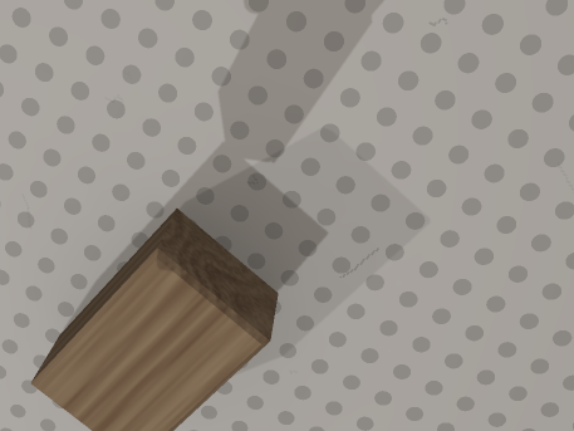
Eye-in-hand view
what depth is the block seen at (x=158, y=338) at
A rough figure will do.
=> 18 centimeters
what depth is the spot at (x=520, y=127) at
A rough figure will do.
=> 18 centimeters
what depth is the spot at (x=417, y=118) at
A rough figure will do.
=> 18 centimeters
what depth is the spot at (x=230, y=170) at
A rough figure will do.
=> 19 centimeters
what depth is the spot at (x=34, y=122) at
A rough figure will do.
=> 19 centimeters
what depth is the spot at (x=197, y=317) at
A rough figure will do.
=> 18 centimeters
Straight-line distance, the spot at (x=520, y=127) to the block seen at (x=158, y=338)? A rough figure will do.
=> 8 centimeters
